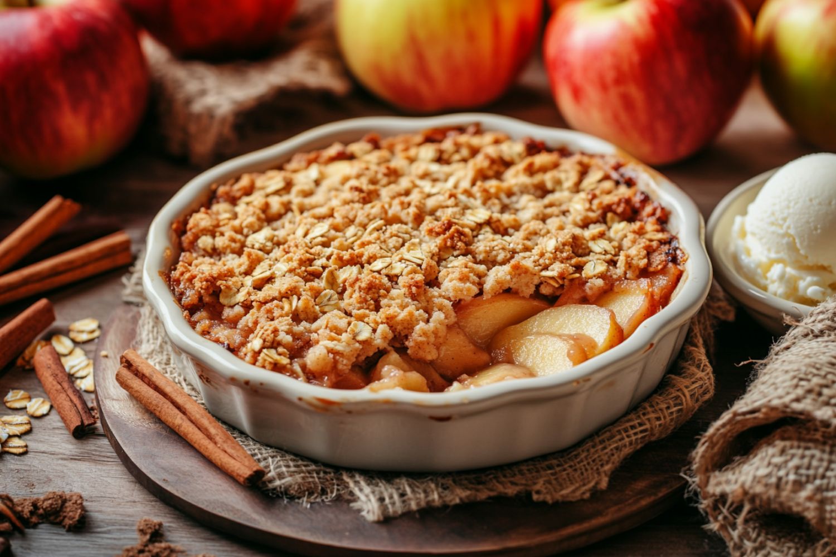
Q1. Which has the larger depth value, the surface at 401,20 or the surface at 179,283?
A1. The surface at 401,20

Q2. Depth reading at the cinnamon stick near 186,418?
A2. About 46.7cm

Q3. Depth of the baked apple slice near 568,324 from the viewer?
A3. About 46.8cm

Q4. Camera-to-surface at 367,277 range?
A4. About 47.2cm

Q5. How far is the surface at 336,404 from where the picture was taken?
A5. About 42.2cm

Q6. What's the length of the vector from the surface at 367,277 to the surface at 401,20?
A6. About 22.4cm

